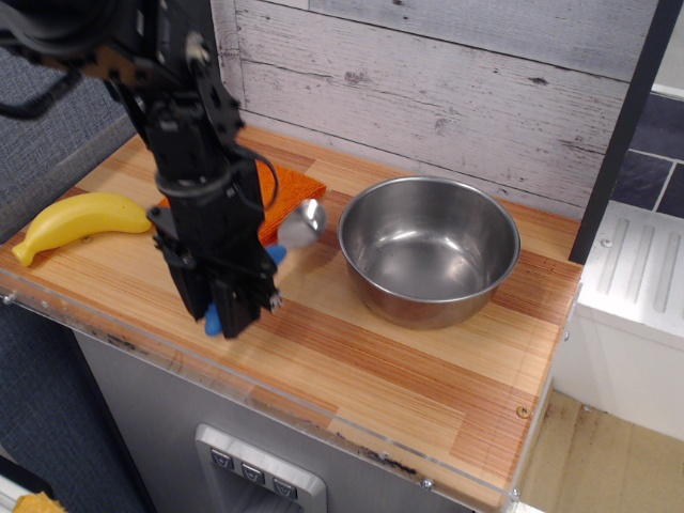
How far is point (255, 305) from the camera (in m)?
0.405
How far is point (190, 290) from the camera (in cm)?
40.4
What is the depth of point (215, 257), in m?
0.362
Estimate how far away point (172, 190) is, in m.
0.334
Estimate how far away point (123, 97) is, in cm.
31.0
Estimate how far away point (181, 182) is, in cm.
33.8
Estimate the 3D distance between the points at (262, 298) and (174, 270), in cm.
6.6
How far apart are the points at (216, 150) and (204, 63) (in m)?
0.051
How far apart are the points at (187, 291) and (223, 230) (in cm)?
6.0
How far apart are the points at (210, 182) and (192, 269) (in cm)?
8.1
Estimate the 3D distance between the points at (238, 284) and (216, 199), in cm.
5.2
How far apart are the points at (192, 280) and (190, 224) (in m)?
0.056
